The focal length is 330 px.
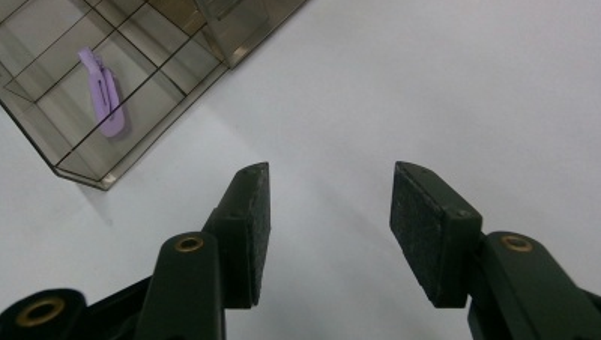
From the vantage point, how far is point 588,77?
0.158 metres

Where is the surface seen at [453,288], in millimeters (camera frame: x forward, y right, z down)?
(74, 35, 27)

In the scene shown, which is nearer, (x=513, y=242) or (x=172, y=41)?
(x=513, y=242)

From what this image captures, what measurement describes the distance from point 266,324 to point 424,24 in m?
0.173

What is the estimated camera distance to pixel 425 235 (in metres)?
0.079

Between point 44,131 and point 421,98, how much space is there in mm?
208

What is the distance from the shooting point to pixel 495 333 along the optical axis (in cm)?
6.1

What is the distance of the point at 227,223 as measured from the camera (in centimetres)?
7.1

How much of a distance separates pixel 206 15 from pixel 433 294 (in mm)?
139

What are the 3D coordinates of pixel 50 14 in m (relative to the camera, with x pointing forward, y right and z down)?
(0.214, -0.163, -0.101)

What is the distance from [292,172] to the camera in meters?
0.161

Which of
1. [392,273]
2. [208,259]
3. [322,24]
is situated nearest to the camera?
[208,259]

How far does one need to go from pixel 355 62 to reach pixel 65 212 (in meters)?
0.171

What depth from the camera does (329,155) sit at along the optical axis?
16.1cm

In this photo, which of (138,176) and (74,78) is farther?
(74,78)

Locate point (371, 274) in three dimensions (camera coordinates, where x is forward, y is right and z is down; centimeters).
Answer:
(14.2, 3.1, 4.6)

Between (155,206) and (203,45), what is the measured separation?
85mm

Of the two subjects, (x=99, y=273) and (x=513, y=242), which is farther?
(x=99, y=273)

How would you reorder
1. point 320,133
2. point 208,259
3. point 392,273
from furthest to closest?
point 320,133, point 392,273, point 208,259

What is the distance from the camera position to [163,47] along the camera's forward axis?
7.62 inches

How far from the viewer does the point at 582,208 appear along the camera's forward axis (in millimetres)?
140

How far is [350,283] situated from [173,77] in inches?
5.40

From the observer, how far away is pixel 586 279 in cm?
13.1
